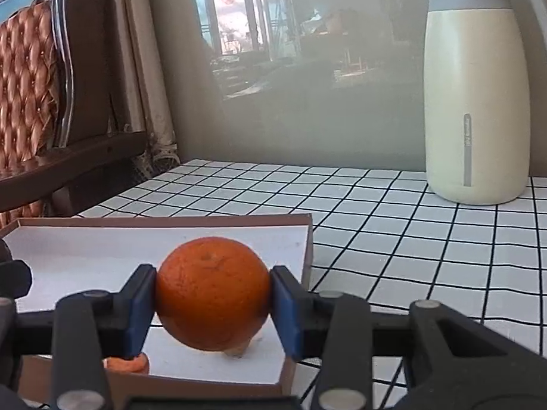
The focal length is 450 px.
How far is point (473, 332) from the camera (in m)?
0.072
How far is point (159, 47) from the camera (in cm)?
82.4
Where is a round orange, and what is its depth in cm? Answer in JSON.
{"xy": [214, 293], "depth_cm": 11.9}
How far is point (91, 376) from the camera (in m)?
0.063
